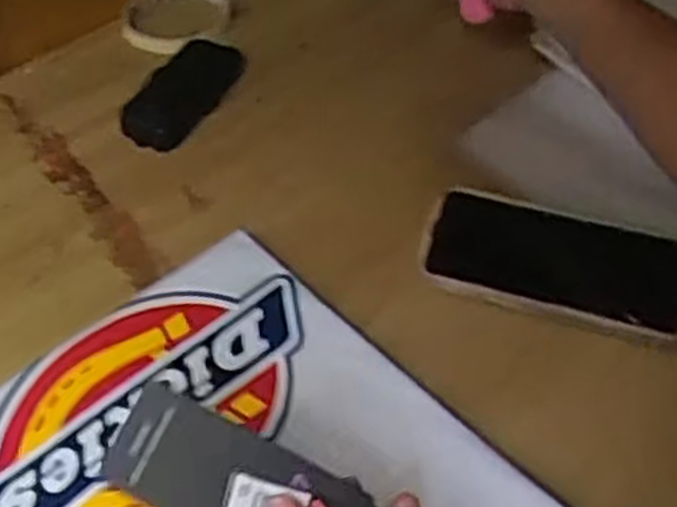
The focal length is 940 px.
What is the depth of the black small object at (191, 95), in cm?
69.9
